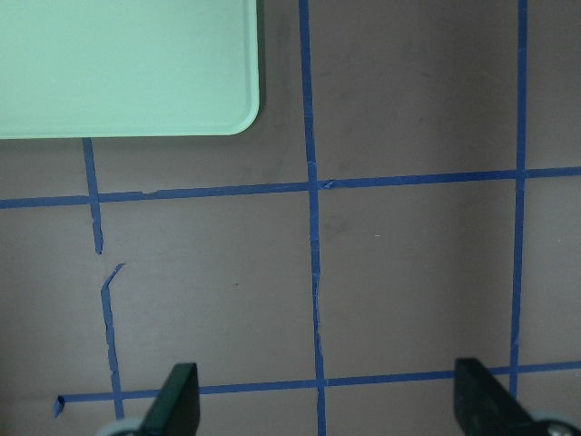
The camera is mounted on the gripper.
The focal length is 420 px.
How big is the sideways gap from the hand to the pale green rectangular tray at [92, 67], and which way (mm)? 226 mm to the left, roughly.
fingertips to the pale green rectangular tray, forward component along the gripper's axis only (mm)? 303 mm ahead.
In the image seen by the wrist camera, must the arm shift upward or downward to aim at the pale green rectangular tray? Looks like up.
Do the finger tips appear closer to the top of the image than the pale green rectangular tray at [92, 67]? No.
